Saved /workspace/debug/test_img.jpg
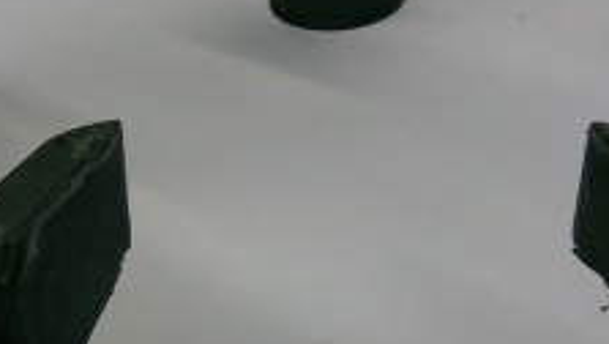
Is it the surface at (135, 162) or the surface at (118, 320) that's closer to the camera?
the surface at (118, 320)
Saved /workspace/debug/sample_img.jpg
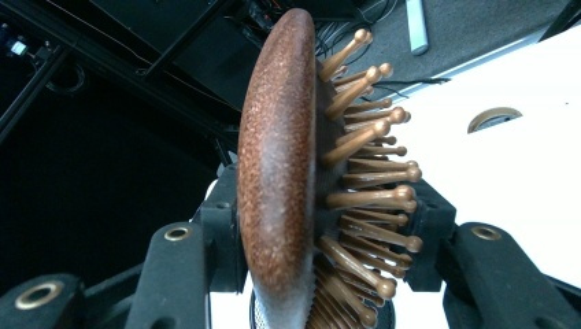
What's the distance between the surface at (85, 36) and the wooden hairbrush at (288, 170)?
156.1cm
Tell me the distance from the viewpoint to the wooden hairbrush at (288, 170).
5.8cm
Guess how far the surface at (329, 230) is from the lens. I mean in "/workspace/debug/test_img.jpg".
22.2cm
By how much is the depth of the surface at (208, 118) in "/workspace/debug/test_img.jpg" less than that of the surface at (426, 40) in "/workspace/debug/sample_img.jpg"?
92.6cm
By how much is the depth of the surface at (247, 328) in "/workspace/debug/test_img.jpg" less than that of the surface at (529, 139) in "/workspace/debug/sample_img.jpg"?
5.7cm
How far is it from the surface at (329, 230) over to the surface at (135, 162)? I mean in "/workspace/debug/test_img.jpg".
9.5cm
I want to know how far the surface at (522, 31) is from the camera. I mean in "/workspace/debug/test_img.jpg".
31.0cm
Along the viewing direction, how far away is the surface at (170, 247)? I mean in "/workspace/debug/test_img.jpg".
22.3cm
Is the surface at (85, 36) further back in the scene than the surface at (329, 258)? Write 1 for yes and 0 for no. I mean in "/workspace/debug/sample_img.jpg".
1
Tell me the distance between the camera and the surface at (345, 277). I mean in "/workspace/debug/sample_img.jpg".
7.6cm
